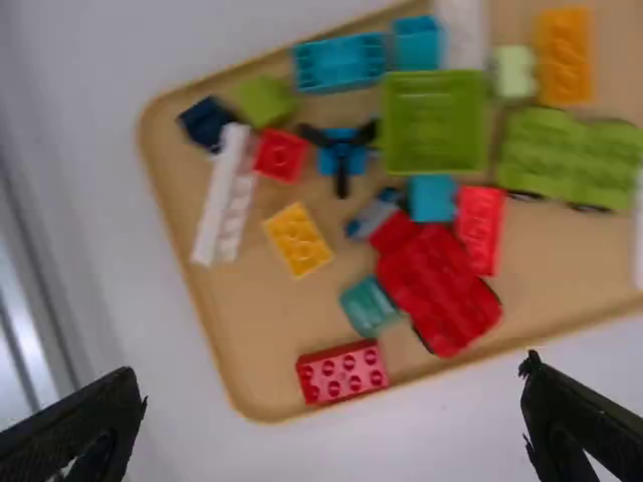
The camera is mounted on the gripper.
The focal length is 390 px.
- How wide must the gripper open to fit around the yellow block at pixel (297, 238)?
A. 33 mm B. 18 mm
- A.
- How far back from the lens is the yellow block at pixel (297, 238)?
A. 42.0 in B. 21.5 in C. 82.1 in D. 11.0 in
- D.
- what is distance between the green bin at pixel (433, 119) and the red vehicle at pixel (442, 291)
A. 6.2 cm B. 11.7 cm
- B.
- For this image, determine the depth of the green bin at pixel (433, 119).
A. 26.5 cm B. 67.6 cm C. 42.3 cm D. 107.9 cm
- A.
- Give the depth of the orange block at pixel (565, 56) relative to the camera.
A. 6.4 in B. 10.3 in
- B.
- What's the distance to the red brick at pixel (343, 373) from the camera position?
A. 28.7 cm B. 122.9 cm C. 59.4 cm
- A.
